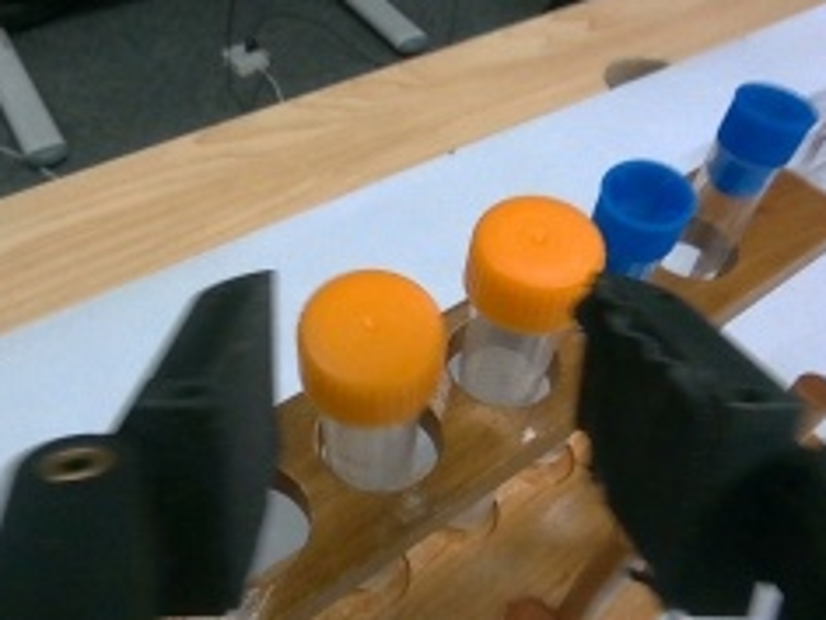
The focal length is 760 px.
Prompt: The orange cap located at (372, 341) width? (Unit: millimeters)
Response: 20 millimeters

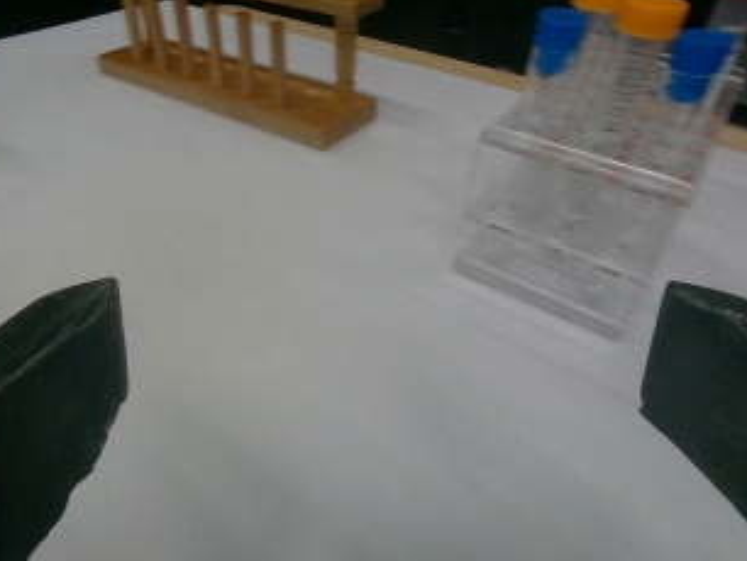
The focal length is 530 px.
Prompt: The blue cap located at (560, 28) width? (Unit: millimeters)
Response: 14 millimeters

